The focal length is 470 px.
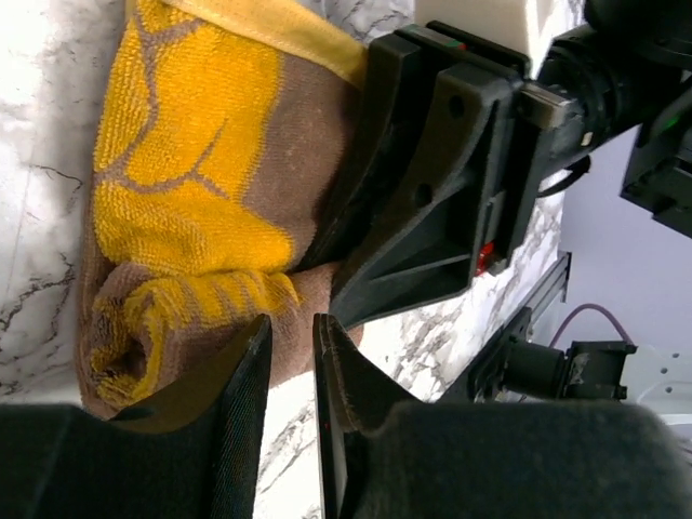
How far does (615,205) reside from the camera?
0.72 meters

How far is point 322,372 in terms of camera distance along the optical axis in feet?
0.32

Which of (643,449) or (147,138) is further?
(147,138)

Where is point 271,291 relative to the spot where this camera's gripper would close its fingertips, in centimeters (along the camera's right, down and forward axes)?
(-1.0, -0.8, 2.5)

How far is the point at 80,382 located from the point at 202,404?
0.298ft

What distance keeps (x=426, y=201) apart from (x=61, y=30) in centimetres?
12.8

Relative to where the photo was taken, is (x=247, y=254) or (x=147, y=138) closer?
(x=147, y=138)

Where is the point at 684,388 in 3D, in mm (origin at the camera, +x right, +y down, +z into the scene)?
(299, 114, 431)

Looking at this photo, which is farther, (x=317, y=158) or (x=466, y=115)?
(x=317, y=158)

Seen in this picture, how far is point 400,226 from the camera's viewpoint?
0.18m

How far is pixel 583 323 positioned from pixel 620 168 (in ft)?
0.89

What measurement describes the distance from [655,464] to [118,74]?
0.15 metres

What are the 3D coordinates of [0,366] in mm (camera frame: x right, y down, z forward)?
(-101, 31, 128)

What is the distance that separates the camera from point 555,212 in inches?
26.94

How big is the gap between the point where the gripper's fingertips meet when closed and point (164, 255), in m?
0.04

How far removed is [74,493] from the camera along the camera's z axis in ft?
0.10

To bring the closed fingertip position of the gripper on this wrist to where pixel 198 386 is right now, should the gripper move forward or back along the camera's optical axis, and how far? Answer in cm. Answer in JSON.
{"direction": "back", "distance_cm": 6.3}

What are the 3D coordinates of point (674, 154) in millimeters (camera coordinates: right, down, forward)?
(142, -46, 212)

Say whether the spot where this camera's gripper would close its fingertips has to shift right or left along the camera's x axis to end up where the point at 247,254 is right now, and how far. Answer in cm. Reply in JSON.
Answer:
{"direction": "left", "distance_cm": 1.9}

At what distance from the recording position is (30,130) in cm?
12.5

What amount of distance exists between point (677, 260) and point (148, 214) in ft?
2.55

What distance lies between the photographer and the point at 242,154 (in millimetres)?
174

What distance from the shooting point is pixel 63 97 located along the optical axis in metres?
0.13

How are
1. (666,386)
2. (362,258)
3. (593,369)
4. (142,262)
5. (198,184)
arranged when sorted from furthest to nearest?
(593,369)
(666,386)
(362,258)
(198,184)
(142,262)

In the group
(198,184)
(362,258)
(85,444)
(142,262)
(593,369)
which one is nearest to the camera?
(85,444)

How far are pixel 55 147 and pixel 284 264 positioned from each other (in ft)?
0.30

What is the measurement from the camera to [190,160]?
0.16m
